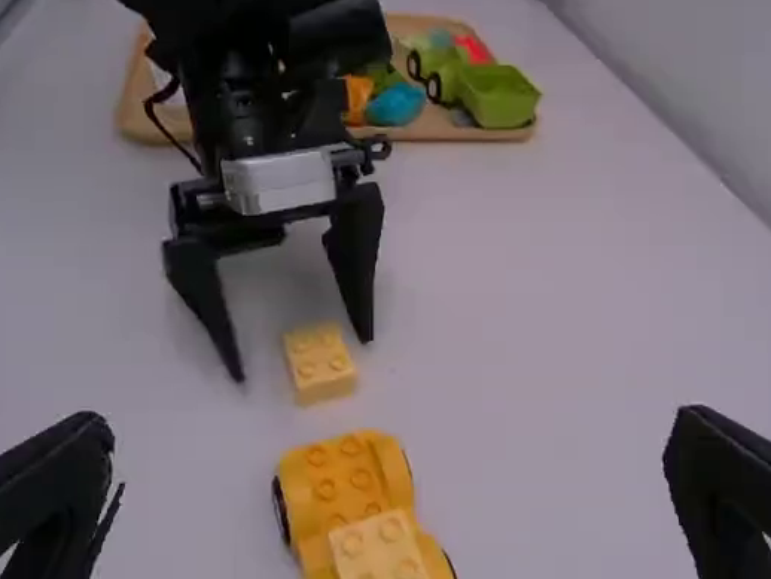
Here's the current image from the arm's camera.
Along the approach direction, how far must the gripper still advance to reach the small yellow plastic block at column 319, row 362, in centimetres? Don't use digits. Eighteen centimetres.
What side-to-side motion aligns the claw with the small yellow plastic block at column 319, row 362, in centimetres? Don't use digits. Left: four centimetres.
